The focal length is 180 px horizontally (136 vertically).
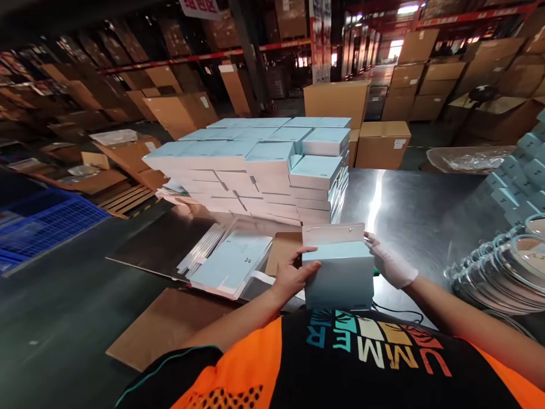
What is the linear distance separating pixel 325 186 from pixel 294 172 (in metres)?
0.12

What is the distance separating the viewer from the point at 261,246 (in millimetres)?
798

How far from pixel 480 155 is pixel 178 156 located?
2.31 m

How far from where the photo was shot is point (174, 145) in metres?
0.85

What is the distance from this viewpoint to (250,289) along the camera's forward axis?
2.456 feet

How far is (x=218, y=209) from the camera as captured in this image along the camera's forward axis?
1079mm

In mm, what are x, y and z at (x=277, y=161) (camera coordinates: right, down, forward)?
(21, -168, 556)

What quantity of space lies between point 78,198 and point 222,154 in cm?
260.3

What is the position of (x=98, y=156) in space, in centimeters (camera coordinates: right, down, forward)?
(-220.9, -81.9, 279.9)

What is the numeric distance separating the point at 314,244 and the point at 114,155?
285.0cm

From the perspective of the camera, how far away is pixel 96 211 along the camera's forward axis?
2.63 meters

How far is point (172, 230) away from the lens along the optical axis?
1431mm

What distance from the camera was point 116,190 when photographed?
10.371 ft

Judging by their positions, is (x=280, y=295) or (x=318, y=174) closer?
(x=280, y=295)

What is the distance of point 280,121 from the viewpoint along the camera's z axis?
35.17 inches

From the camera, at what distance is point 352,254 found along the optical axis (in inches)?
12.99

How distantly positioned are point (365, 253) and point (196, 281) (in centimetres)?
68.0

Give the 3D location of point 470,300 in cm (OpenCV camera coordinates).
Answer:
(60.5, 38.9, 46.8)

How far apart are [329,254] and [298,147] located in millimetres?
533
